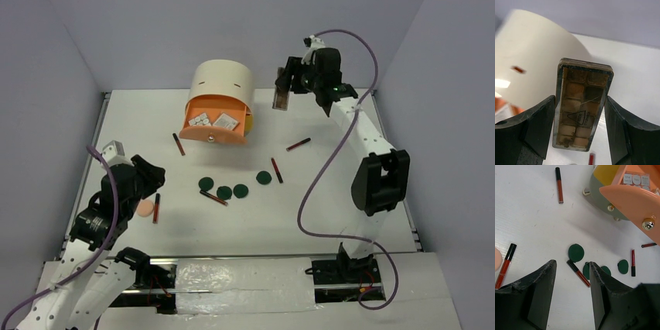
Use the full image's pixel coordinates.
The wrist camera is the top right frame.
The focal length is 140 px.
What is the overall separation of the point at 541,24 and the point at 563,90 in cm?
16.4

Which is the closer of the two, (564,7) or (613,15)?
(613,15)

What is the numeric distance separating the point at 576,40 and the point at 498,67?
0.148 m

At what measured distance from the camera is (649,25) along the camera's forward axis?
0.313 meters

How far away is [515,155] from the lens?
0.069 metres

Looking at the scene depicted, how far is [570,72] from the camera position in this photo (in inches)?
4.89

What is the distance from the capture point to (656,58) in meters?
0.376

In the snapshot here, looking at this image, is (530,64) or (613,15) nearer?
(530,64)

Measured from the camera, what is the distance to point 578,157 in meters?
0.386

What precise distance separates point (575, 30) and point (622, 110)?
44.9cm

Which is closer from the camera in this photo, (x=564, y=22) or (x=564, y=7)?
(x=564, y=7)

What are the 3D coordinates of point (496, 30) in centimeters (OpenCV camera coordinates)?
(-43.6, -28.3, 74.3)

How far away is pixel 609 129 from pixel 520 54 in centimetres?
19.9

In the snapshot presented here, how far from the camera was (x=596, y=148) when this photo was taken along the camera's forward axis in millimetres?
374

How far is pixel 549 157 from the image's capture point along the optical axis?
42.0 cm

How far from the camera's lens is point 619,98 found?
0.387 metres

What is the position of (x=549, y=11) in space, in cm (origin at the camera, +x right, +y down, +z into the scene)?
(-9.3, -23.3, 44.5)
